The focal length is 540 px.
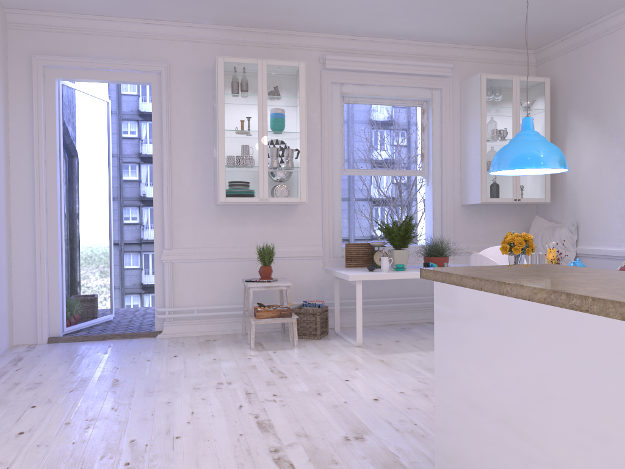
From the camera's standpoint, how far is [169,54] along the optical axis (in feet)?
16.7

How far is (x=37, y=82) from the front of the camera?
4.78m

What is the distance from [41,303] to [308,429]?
319 cm

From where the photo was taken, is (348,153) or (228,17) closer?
(228,17)

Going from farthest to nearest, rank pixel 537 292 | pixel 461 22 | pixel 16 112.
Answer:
pixel 461 22 > pixel 16 112 > pixel 537 292

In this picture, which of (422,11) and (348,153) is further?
(348,153)

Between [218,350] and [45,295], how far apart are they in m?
1.68

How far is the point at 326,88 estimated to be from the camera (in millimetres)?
5448

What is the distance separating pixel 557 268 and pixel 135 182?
7066 mm

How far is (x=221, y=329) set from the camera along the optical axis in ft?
17.1

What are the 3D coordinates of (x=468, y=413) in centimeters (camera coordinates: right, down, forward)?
(57, 66, 198)

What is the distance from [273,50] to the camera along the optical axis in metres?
5.32

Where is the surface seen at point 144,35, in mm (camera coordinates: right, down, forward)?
(-1556, -1844, 5008)

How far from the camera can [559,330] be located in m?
1.50

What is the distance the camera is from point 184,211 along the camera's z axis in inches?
202

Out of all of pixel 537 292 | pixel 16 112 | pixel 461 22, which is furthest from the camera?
pixel 461 22

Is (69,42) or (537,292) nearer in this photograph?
(537,292)

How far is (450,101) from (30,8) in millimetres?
4097

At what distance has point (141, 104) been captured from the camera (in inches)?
323

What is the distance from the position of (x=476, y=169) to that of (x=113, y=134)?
5401 millimetres

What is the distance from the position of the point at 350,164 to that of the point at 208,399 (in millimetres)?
3160

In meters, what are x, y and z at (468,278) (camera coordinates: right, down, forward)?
(0.57, 0.16, 1.97)

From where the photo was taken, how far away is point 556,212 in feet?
18.9
